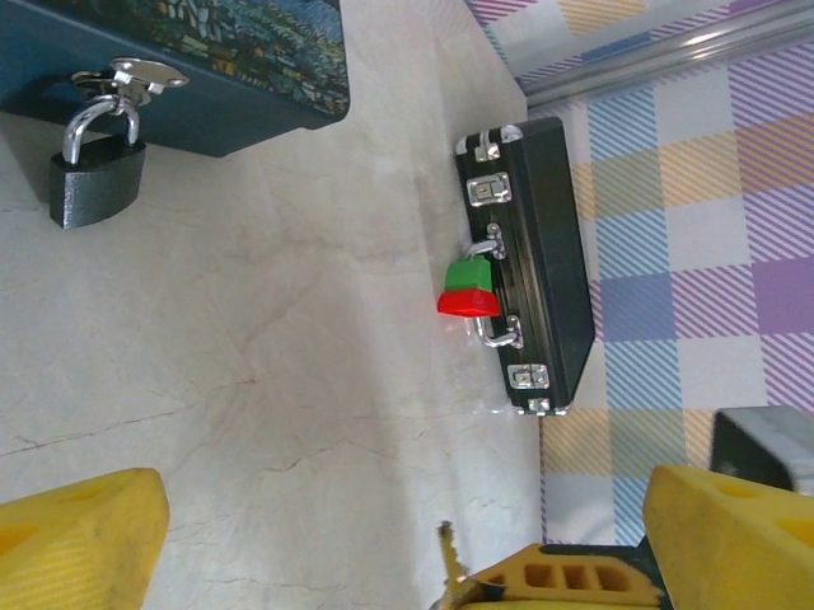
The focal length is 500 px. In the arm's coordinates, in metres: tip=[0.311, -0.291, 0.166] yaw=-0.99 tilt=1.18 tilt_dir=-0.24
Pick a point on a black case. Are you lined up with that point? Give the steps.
Black case: pixel (513, 165)
Spot straight below the gripper: (17, 466)
Offset right in the image ~ 0.323 m
Offset up in the image ~ 0.241 m
Image right, in the arm's axes = (cos(yaw), sin(yaw)) = (cos(-0.99), sin(-0.99)) = (0.549, -0.836)
Image up, in the arm's axes = (-sin(yaw), cos(yaw)) = (0.836, 0.549)
Move = offset right * image right + offset up * image up = 0.323 * (0.549, -0.836) + 0.241 * (0.836, 0.549) = (0.379, -0.138) m
Target = tip + move = (0.311, -0.291) + (0.379, -0.138) = (0.690, -0.429) m
Distance to move = sqrt(0.379**2 + (-0.138)**2) = 0.403 m
Lined up (within 0.02 m)? 0.403 >= 0.02, so no
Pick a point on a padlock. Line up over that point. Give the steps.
Padlock: pixel (94, 183)
Spot straight below the gripper: (17, 466)
Offset right in the image ~ -0.004 m
Offset up in the image ~ 0.092 m
Image right, in the arm's axes = (cos(yaw), sin(yaw)) = (cos(-0.99), sin(-0.99)) = (0.549, -0.836)
Image up, in the arm's axes = (-sin(yaw), cos(yaw)) = (0.836, 0.549)
Move = offset right * image right + offset up * image up = -0.004 * (0.549, -0.836) + 0.092 * (0.836, 0.549) = (0.075, 0.054) m
Target = tip + move = (0.311, -0.291) + (0.075, 0.054) = (0.386, -0.237) m
Distance to move = sqrt(0.075**2 + 0.054**2) = 0.092 m
Lined up to begin with (within 0.02 m)? 0.092 >= 0.02, so no
